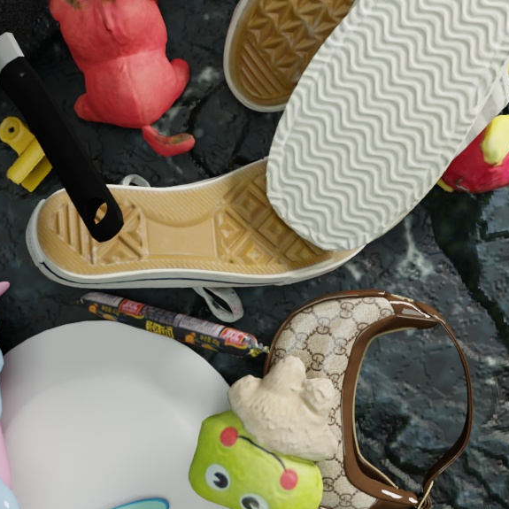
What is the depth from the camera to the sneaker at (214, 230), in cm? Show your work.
Opposite edges: (59, 283), (362, 247)
True size parallel to the image plane ≈ 21.0 cm
Size in pixels = √((362 − 59)² + (283 − 247)²) = 305 px
Focal length ≈ 810 px
Depth = focal length × true size ÷ size in pixels = 810 × 21.0 ÷ 305 = 55.8 cm
